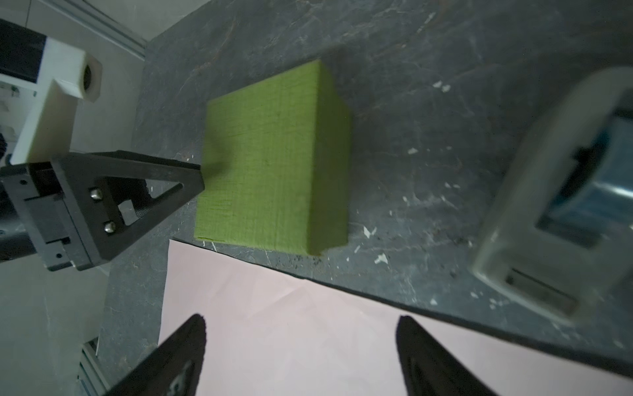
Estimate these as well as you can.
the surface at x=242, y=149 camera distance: 19.1 cm
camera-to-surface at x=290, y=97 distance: 17.1 cm
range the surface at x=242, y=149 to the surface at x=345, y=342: 18.5 cm
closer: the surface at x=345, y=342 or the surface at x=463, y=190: The surface at x=463, y=190
